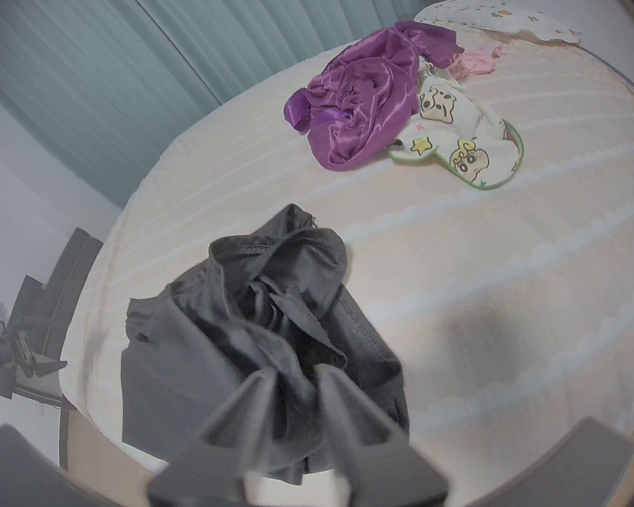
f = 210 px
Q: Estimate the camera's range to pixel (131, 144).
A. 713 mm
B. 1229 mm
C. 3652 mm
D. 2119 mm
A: B.
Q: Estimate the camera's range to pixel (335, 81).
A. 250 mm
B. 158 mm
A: A.
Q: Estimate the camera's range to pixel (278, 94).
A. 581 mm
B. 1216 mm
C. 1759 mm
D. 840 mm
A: A.
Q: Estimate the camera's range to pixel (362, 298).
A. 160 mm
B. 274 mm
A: A.
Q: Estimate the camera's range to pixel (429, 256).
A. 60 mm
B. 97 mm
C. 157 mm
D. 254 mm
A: C.
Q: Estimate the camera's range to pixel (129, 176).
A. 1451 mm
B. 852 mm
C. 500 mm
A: A.
